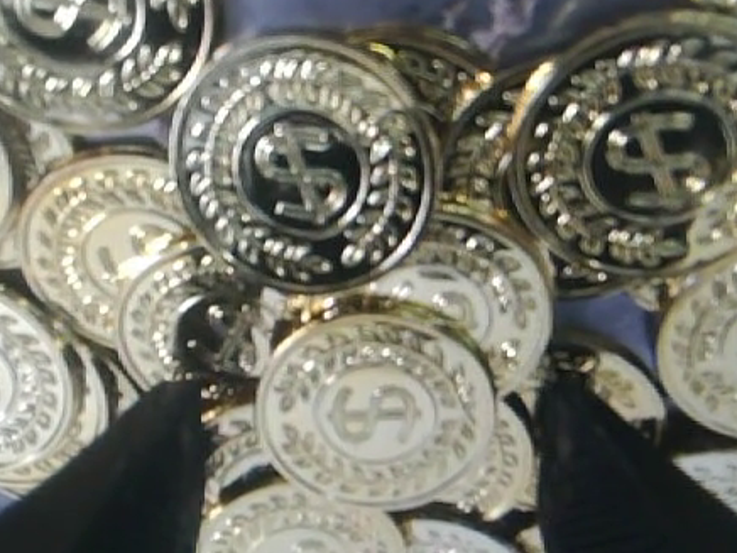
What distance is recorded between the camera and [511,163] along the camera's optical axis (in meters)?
0.102

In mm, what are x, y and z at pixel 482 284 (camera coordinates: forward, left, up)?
(112, -15, -1)

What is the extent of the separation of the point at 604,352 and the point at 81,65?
3.15 inches

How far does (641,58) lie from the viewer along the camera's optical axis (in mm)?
93

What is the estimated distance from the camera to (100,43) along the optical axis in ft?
0.325

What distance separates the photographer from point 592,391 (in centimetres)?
11.5

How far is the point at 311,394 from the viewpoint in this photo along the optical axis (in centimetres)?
12.3

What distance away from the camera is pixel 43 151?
0.110 m

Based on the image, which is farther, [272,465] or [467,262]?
[272,465]

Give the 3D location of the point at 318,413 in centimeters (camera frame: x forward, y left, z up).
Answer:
(12.5, 0.7, -2.0)

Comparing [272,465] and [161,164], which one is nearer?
[161,164]

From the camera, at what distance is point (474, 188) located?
10.5 cm

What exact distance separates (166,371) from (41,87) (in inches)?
1.78

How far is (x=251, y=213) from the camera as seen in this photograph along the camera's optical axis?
0.108 metres

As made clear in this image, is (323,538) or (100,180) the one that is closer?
(100,180)

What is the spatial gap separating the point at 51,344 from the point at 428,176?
61 mm

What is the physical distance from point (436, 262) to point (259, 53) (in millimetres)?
36

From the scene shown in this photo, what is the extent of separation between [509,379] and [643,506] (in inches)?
1.44

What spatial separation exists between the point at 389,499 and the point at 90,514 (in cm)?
5.9

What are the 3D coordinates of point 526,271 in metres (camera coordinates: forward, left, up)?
(0.111, -0.021, 0.001)

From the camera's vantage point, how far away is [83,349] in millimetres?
125
